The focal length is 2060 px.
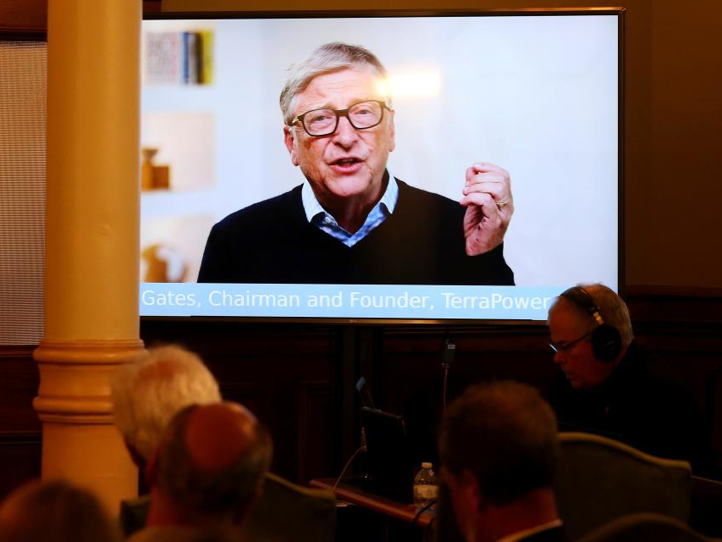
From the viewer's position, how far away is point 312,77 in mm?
9195

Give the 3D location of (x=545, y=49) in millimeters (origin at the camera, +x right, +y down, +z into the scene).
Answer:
(814, -977, 9094)

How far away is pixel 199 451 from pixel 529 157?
20.3 feet

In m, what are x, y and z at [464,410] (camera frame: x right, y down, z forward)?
(0.17, 0.23, 3.45)

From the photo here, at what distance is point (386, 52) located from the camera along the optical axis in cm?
917

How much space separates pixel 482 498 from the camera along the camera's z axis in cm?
340

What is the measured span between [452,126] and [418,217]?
43cm

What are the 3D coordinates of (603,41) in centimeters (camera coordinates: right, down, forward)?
(106, -101, 906)

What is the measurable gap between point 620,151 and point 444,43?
3.00 ft

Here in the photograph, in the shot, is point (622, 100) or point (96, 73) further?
point (622, 100)

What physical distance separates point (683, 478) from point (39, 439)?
17.5 feet

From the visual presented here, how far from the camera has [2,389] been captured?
9.16 meters

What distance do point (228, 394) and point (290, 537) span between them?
6.01m

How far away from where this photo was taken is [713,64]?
10.8 m

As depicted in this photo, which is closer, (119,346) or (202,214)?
(119,346)

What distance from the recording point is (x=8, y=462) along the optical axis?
9.16 m

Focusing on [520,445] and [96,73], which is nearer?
[520,445]

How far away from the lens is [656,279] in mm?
10797

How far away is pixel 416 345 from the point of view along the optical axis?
10.4m

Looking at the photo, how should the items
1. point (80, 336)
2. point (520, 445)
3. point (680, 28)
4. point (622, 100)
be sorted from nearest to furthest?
point (520, 445)
point (80, 336)
point (622, 100)
point (680, 28)

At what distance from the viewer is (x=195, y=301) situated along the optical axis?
9.20 meters

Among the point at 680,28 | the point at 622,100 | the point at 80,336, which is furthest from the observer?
the point at 680,28

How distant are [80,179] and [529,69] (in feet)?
11.3
